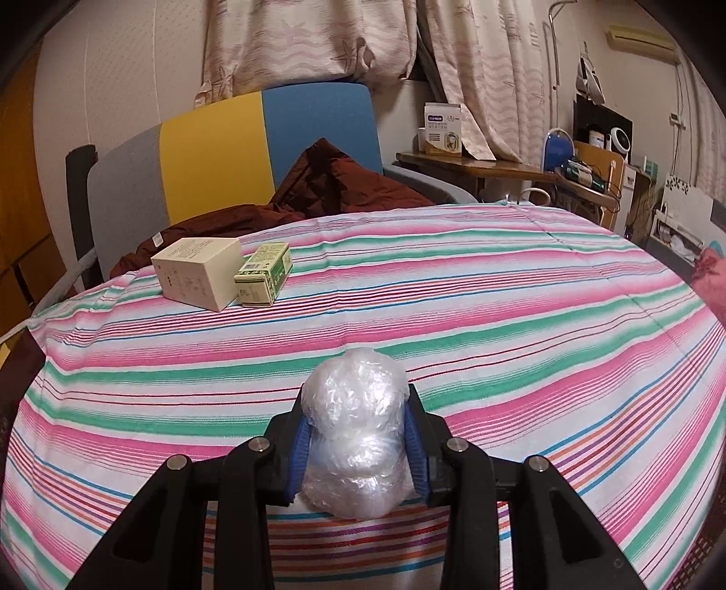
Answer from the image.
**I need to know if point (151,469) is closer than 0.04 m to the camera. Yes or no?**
no

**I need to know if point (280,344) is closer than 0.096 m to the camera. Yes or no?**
no

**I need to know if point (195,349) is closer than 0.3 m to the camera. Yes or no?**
yes

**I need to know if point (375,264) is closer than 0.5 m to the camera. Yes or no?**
yes

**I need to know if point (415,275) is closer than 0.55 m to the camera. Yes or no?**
yes

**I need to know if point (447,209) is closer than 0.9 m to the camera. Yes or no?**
yes

